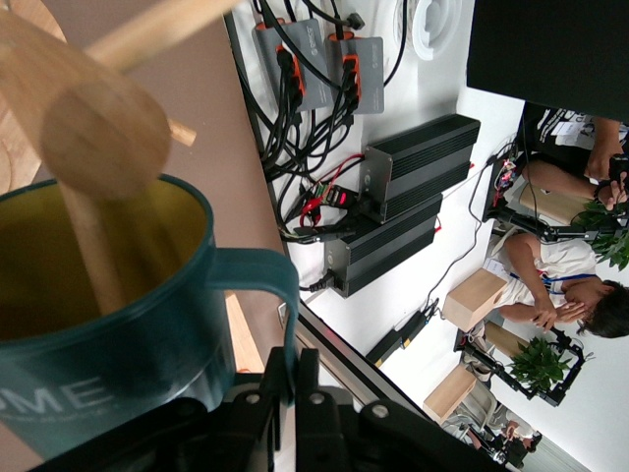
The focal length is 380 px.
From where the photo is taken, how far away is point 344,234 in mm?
576

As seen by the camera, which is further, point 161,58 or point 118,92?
point 161,58

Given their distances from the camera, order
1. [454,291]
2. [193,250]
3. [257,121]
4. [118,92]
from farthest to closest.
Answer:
[454,291] → [257,121] → [193,250] → [118,92]

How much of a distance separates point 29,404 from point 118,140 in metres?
0.078

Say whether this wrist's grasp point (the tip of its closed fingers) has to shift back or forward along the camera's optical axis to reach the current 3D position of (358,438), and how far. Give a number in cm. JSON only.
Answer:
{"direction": "back", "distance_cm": 5.6}

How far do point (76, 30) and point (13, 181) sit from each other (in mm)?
127

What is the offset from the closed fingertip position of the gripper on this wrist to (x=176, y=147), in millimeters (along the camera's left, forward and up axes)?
(133, 221, 156)

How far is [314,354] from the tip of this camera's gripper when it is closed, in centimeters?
2.2

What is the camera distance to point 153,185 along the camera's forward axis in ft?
0.467

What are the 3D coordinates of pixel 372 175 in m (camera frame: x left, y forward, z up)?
(-0.085, 0.588, 0.100)

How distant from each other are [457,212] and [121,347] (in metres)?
0.926

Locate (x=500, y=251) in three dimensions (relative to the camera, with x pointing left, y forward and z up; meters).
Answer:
(-0.820, 1.699, -0.050)

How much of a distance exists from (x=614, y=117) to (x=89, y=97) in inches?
19.80

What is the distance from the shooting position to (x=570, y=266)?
1.597 metres

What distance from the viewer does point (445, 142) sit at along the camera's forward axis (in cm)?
62.3

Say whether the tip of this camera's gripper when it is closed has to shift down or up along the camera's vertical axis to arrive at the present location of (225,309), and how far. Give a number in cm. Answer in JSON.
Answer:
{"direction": "up", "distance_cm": 3.6}

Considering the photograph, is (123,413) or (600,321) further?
(600,321)

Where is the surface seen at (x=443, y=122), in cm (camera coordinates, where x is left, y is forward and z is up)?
(-21.8, 65.7, 20.4)

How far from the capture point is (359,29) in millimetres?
457

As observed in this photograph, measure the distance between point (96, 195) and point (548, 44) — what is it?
1.609ft

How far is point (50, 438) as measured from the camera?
0.365 feet

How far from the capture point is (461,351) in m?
1.644

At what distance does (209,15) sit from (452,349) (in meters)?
1.622

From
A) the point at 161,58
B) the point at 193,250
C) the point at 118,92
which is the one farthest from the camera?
the point at 161,58

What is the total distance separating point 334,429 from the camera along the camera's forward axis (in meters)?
0.097

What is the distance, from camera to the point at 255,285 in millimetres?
125
